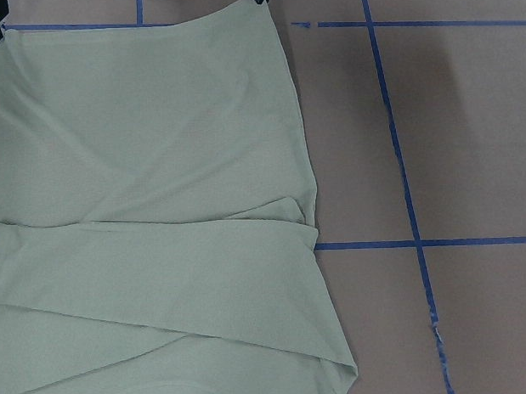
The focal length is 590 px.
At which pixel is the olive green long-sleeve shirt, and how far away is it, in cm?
(147, 297), 79.9 cm
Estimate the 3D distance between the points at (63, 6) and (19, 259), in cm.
46.1
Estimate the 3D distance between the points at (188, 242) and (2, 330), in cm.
27.3
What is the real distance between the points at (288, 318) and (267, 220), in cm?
13.8
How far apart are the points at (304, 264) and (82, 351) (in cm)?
32.0
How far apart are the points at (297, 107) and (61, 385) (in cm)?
53.5
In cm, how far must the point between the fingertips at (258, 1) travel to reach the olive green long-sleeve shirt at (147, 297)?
47.3
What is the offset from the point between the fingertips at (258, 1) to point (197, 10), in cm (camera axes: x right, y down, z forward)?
-9.1, -1.9, 11.9
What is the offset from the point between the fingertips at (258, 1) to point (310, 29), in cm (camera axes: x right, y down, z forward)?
10.4, 1.4, 11.6
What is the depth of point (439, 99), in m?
0.967
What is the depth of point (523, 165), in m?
0.922
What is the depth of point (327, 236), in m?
0.853
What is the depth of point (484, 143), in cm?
93.0
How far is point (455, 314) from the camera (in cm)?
81.5
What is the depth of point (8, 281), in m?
0.775
